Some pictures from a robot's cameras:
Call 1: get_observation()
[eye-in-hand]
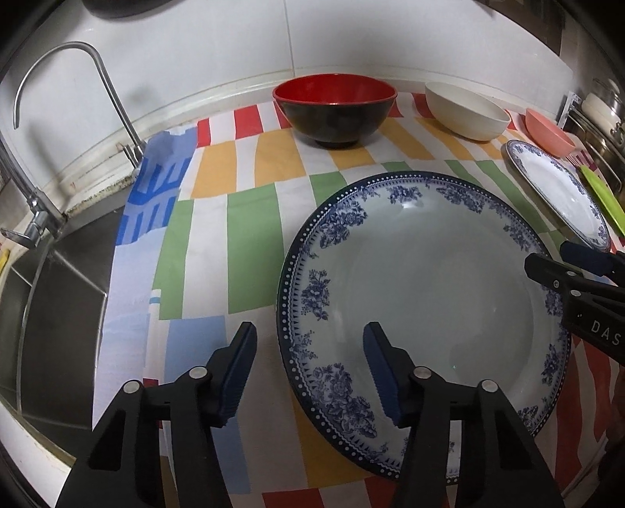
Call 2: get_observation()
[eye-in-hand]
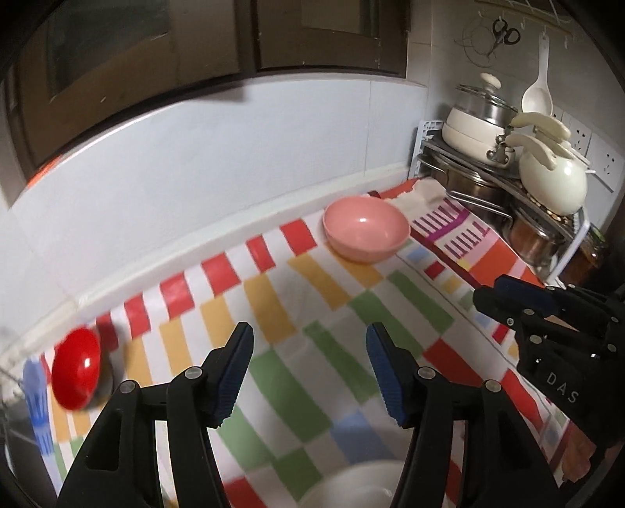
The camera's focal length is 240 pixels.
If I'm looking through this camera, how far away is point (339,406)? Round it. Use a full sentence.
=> The scene depth at point (339,406) is 20 centimeters.
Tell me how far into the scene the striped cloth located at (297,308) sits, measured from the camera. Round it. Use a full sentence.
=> The scene depth at the striped cloth located at (297,308) is 28 centimeters.
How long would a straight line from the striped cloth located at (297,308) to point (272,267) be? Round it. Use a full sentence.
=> The actual distance between the striped cloth located at (297,308) and point (272,267) is close to 7 centimeters.
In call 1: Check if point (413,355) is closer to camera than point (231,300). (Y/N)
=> Y
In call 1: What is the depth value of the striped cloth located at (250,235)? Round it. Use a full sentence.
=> The estimated depth of the striped cloth located at (250,235) from the camera is 16 centimeters.
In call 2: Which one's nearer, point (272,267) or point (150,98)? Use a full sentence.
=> Out of point (272,267) and point (150,98), closest to the camera is point (150,98).
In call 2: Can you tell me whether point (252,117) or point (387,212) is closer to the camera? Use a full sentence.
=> Looking at point (252,117) and point (387,212), what sits nearer the lens is point (252,117).
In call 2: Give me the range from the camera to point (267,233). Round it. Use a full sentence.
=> The depth of point (267,233) is 34 centimeters.
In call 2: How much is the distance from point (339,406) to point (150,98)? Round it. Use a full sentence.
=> Going straight from point (339,406) to point (150,98) covers 38 centimeters.
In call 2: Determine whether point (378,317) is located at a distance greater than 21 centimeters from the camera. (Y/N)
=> Y
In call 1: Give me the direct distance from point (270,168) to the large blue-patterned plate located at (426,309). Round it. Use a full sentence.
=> The 3D distance between point (270,168) and the large blue-patterned plate located at (426,309) comes to 17 centimeters.
